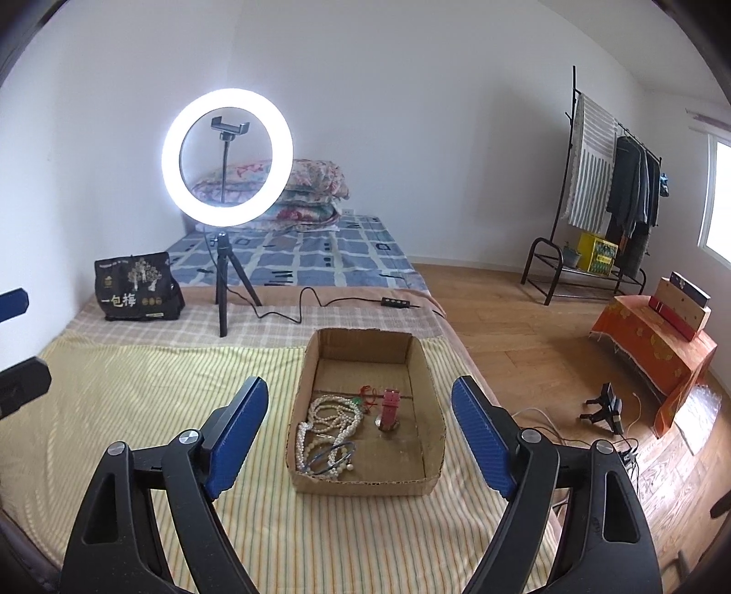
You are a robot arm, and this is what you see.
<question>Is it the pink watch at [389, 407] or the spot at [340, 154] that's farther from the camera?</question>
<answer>spot at [340, 154]</answer>
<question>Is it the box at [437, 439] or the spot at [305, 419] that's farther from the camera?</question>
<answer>spot at [305, 419]</answer>
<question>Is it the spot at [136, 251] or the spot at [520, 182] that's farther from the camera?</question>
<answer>spot at [520, 182]</answer>
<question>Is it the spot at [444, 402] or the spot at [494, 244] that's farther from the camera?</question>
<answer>spot at [494, 244]</answer>
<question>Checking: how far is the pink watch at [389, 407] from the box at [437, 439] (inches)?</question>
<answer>2.8</answer>
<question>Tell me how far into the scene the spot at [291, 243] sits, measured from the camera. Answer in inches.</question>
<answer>43.1</answer>
